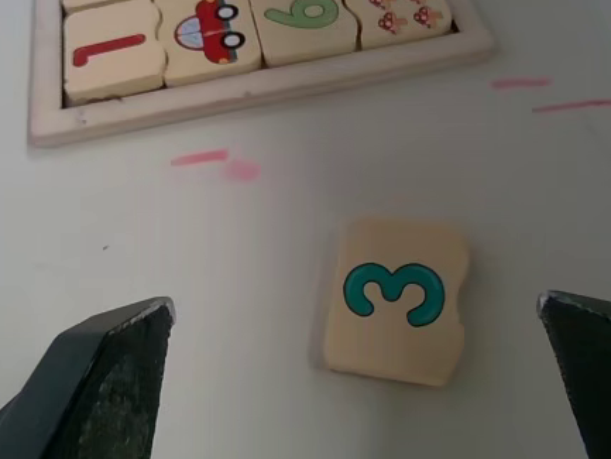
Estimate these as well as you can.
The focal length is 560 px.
[request] The number tile located at (395, 329): how wide? Answer in mm. Format: JSON
[reply] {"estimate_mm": 27}
[request] What distance separates the puzzle board from the camera? Answer in mm. Format: JSON
[reply] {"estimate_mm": 164}
[request] Using depth, how far is the number tile located at (395, 329) from the puzzle board located at (172, 19)? Answer in mm. Format: JSON
[reply] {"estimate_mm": 114}
[request] what is distance of the number tile located at (395, 329) to the camera
Answer in mm. Format: JSON
[reply] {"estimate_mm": 117}
